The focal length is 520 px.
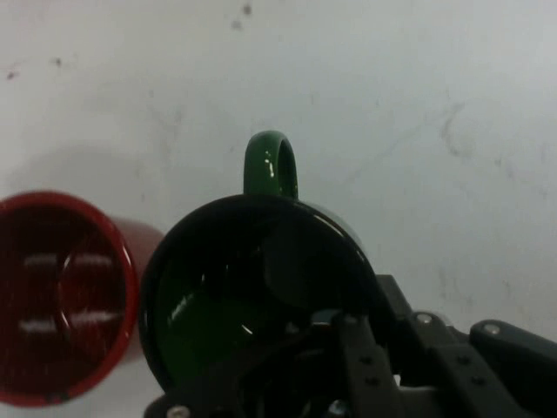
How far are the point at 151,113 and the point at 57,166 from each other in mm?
72

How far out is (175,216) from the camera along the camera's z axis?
1.095 ft

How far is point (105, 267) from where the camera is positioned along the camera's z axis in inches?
12.96

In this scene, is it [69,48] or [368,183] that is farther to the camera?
[69,48]

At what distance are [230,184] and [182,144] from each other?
0.135 feet

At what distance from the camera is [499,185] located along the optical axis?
0.303m

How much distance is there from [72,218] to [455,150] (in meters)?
0.221

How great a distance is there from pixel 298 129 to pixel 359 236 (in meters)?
0.076

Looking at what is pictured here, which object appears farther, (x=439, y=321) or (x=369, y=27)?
(x=369, y=27)

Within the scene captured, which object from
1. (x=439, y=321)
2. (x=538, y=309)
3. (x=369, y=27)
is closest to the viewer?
(x=439, y=321)

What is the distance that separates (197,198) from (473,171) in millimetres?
167

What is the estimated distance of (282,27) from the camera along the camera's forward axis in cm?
33.6

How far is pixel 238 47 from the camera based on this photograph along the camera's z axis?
339 mm

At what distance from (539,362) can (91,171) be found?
0.965 feet

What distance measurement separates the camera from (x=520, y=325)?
0.963 feet

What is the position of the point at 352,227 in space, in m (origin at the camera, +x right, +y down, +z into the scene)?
(0.044, 0.012, 0.315)

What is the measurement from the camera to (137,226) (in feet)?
1.105

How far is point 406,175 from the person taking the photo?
0.313 metres

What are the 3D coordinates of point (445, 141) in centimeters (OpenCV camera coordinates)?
(9.8, -3.9, 31.1)

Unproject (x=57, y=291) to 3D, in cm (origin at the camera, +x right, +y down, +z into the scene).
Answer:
(-13.8, 5.2, 33.0)

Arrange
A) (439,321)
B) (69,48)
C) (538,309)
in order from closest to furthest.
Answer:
(439,321), (538,309), (69,48)

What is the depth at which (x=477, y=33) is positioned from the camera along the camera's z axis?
317 millimetres
